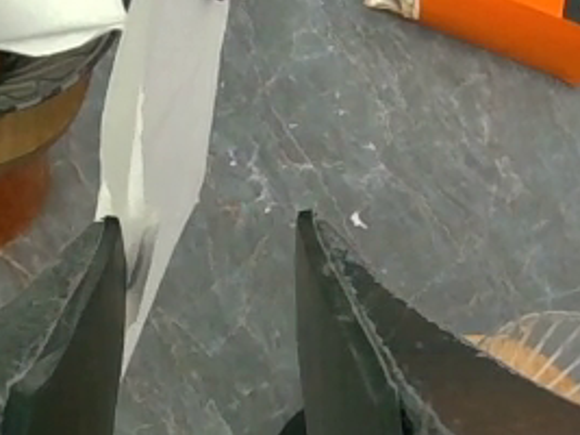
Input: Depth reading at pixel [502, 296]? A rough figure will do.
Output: 54cm
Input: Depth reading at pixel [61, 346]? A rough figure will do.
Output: 9cm
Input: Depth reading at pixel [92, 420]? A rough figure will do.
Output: 11cm
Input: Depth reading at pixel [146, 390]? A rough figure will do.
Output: 46cm
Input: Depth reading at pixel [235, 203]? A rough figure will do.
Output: 51cm
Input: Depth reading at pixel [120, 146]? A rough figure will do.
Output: 16cm
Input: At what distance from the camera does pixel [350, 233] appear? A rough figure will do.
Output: 52cm
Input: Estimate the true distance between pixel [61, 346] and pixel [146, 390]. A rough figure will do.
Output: 38cm
